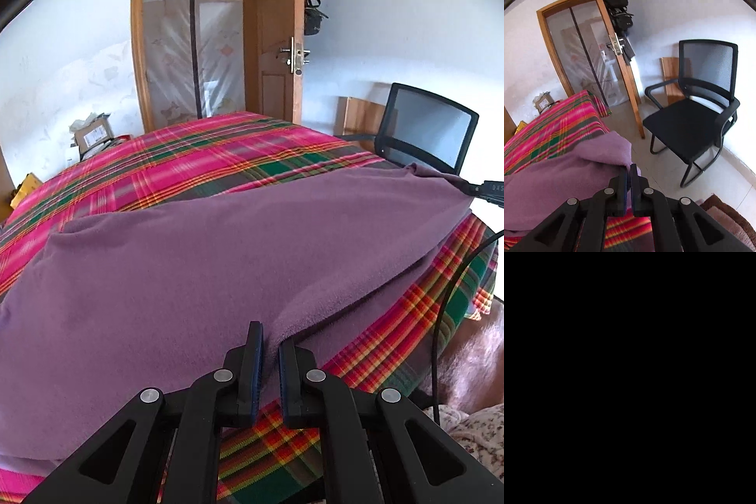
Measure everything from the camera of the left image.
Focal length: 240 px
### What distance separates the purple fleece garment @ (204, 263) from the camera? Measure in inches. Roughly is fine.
7

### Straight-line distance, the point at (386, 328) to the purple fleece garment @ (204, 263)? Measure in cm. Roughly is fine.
14

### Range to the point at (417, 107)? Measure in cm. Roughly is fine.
72

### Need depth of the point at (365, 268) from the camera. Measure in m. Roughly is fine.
0.15

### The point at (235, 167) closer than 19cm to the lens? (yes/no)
no

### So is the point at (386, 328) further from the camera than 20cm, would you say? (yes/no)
no

